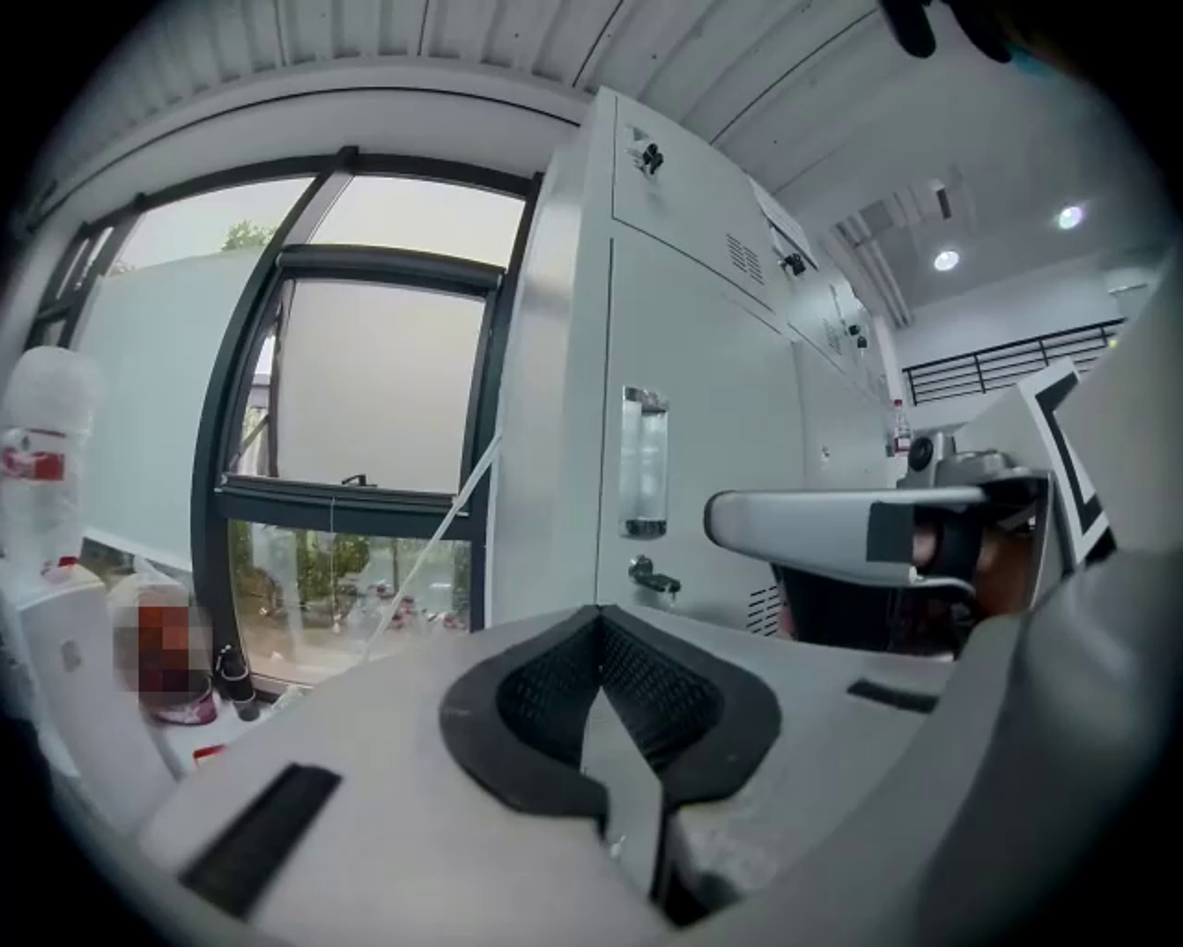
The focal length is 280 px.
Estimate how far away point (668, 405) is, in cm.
21.3
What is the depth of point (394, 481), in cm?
80.5
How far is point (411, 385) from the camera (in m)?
0.822
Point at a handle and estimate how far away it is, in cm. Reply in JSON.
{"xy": [640, 463], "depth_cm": 19.8}
